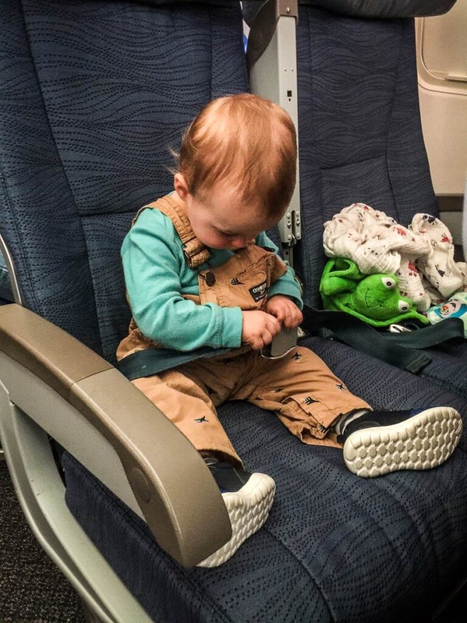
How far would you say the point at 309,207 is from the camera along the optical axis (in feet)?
4.55

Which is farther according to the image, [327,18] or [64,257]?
[327,18]

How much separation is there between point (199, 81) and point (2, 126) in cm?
45

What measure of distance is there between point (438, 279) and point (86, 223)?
92 cm

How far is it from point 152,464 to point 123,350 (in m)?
0.51

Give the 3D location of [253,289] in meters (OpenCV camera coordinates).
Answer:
(0.04, -0.04, 1.04)

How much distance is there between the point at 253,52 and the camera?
132 cm

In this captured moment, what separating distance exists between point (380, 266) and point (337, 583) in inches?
31.8

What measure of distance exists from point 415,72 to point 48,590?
1726 millimetres

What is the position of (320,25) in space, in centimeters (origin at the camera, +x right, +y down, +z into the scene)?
(23, -74, 140)

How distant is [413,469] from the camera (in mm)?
861

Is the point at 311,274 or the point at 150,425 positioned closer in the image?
the point at 150,425

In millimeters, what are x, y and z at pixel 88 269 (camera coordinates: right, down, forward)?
(-272, -79, 1012)

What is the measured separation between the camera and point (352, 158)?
1524 millimetres

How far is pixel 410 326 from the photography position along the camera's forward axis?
1.36m

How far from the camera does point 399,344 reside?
1.27 metres

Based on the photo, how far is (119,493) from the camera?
631mm

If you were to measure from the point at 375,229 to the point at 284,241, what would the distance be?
0.24 meters

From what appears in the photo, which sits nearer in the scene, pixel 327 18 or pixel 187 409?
pixel 187 409

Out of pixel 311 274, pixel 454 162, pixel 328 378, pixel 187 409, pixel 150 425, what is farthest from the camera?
pixel 454 162

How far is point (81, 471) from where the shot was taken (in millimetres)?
864

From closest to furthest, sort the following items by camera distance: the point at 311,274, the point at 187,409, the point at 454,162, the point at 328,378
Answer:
the point at 187,409, the point at 328,378, the point at 311,274, the point at 454,162

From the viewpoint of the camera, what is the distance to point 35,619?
1.16 meters
